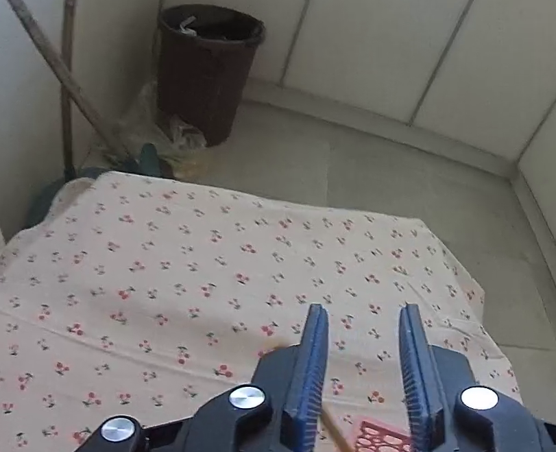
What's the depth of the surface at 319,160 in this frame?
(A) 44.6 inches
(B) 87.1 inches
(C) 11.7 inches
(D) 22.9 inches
(A) 44.6 inches
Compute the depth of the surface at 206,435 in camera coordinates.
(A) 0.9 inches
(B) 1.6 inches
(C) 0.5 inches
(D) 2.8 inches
(D) 2.8 inches
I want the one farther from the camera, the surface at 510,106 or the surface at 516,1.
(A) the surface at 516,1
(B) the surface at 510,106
(B) the surface at 510,106
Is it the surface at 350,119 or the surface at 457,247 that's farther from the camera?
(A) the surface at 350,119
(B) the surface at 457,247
(A) the surface at 350,119
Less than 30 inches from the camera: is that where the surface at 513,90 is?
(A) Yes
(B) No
(B) No
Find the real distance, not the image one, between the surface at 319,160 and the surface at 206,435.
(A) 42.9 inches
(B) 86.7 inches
(A) 42.9 inches
